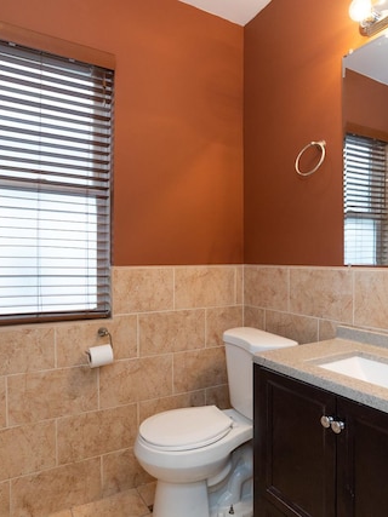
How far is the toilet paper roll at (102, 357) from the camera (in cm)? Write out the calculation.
Opposite edges: (88, 358), (113, 353)
Actual size: about 13.0 cm
Apparent size = sqrt((113 - 88)^2 + (358 - 353)^2) = 25 px
Focal length: about 370 px
Depth = focal length * actual size / apparent size = 370 * 13.0 / 25 = 192.4 cm
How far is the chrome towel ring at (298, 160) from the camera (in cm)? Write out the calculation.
Opposite edges: (323, 139), (299, 175)
Actual size: about 21.8 cm
Apparent size = sqrt((323 - 299)^2 + (175 - 139)^2) = 43 px
Depth = focal length * actual size / apparent size = 370 * 21.8 / 43 = 187.6 cm
